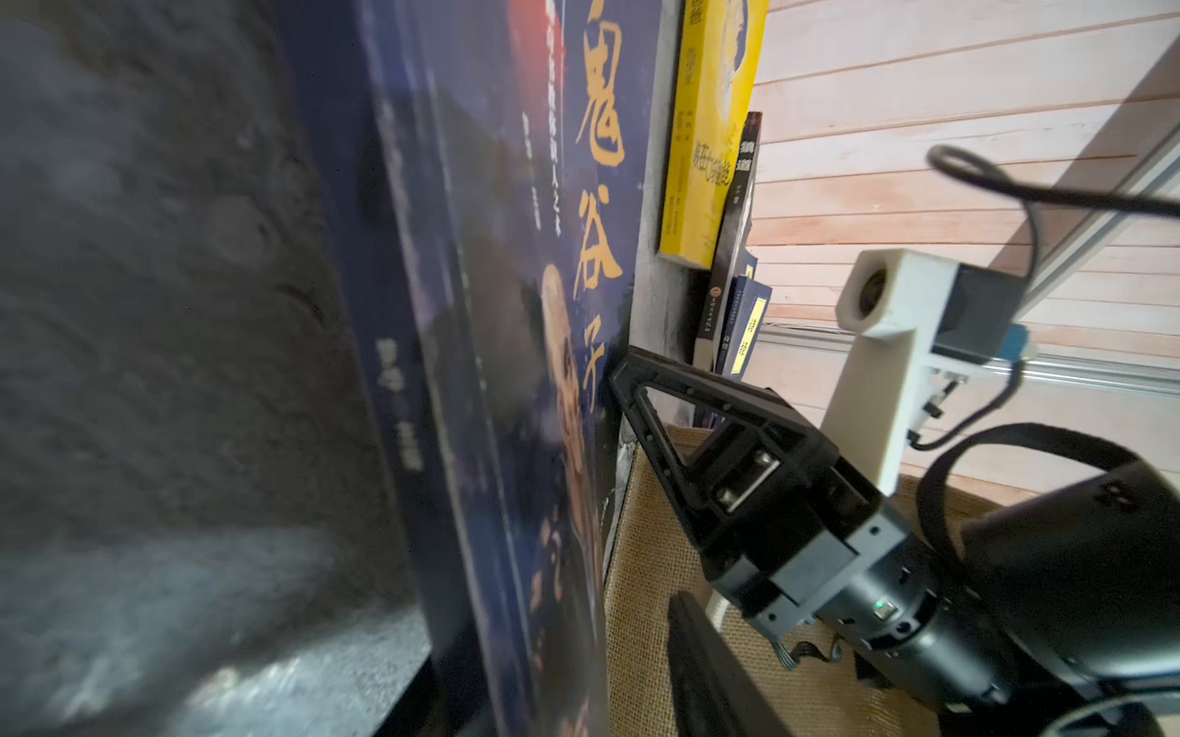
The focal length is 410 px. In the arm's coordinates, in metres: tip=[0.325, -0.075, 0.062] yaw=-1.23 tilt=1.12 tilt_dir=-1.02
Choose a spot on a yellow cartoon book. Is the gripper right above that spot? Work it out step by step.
Yellow cartoon book: at (723, 24)
Where the gripper would land: (430, 549)
Error right in the picture: about 0.220 m
Error up in the picture: about 0.193 m
Picture right, in the arm's axes = (cos(yaw), sin(yaw)) = (cos(-1.23), sin(-1.23)) = (0.334, -0.942)
Picture up, in the arm's axes = (-sin(yaw), cos(yaw)) = (0.942, 0.334)
Move = error right * picture right + error up * picture up = 0.220 * (0.334, -0.942) + 0.193 * (0.942, 0.334) = (0.255, -0.143) m
Goal = tip + move = (0.325, -0.075) + (0.255, -0.143) = (0.580, -0.218) m
Distance to move = sqrt(0.255^2 + (-0.143)^2) = 0.292 m
Lined up (within 0.02 m)? 0.292 >= 0.02, so no
